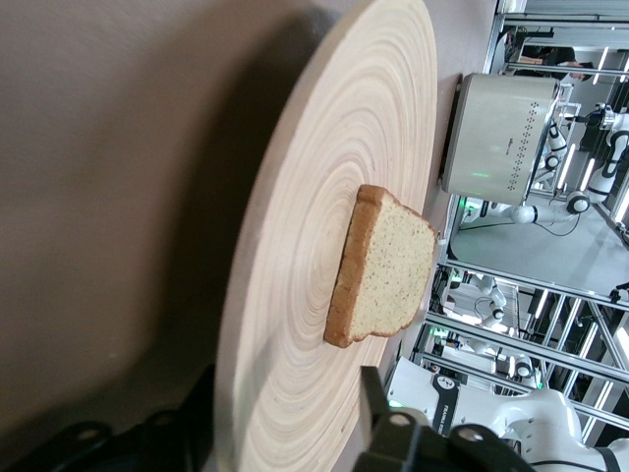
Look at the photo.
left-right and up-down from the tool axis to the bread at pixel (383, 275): right 2 inches; up 1 inch
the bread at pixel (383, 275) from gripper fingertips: 6 inches
